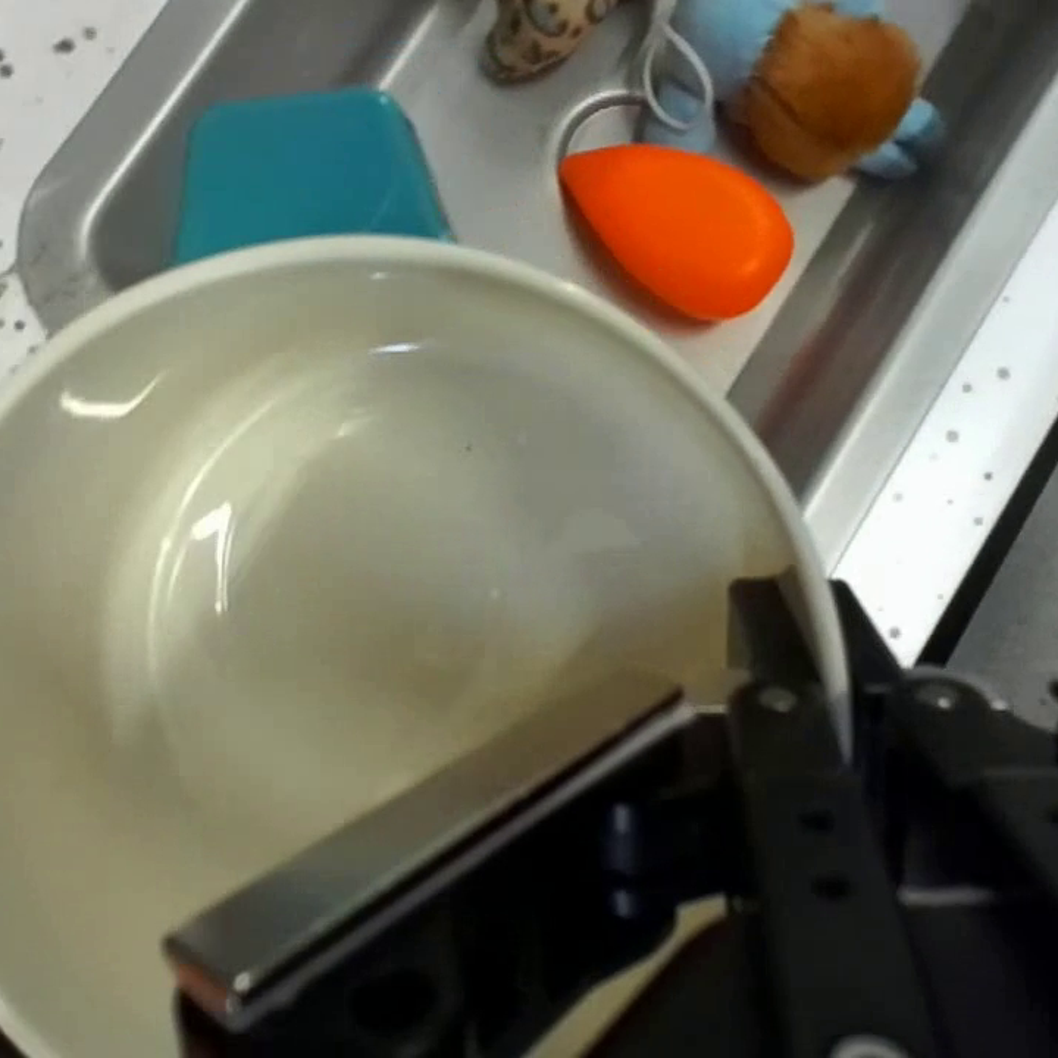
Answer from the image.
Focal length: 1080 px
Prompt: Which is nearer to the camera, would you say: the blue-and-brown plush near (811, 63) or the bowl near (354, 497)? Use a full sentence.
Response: When the blue-and-brown plush near (811, 63) and the bowl near (354, 497) are compared by distance to the camera, the closer is the bowl.

